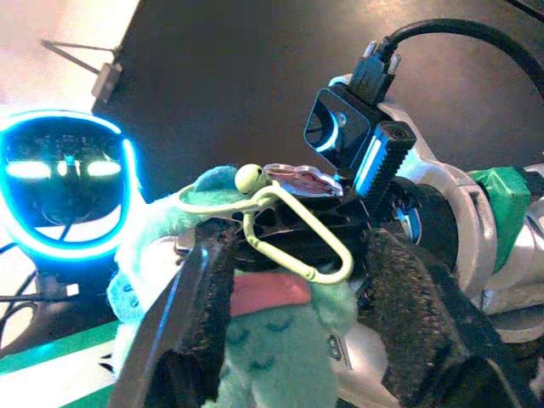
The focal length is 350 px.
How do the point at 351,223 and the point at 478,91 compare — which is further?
the point at 478,91

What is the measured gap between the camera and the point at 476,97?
0.480m

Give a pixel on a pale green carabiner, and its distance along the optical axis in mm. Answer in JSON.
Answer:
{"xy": [297, 238], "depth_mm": 116}

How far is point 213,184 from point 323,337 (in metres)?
0.063

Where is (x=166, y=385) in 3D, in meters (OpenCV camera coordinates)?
(-0.021, 0.036, 0.067)

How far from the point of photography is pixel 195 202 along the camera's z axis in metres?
0.118

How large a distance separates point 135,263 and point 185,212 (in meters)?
0.024

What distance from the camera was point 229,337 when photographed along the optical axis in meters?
0.102

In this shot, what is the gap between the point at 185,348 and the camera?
0.069 metres

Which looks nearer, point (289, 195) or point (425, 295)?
point (425, 295)

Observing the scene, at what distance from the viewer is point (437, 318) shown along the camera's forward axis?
75 millimetres

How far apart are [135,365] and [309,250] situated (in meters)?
0.065

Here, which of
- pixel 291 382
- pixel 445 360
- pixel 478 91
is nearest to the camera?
pixel 445 360

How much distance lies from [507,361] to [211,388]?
0.060 m

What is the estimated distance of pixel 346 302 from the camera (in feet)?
0.383

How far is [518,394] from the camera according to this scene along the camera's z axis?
0.062m

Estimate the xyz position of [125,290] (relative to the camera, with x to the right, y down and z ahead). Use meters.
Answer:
(-0.049, 0.031, 0.115)

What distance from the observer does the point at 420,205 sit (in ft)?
0.462
